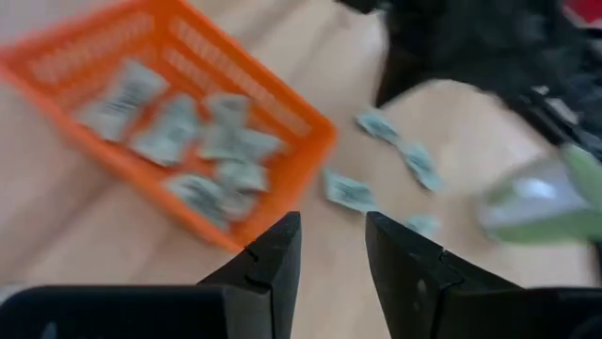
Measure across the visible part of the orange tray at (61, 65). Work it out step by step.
Actual span ≈ 15.1 cm
Opposite edges: (71, 22), (293, 205)
Apparent span = √((293 - 71)² + (205 - 22)²) = 288 px
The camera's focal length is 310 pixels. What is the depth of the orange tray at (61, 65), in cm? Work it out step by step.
Depth = focal length · actual span / apparent span = 310 · 15.1 / 288 = 16.3 cm
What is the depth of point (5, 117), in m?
0.175
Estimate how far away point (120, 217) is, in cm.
18.2
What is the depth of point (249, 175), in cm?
20.0
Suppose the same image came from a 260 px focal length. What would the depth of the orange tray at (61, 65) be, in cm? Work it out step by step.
Depth = focal length · actual span / apparent span = 260 · 15.1 / 288 = 13.6 cm
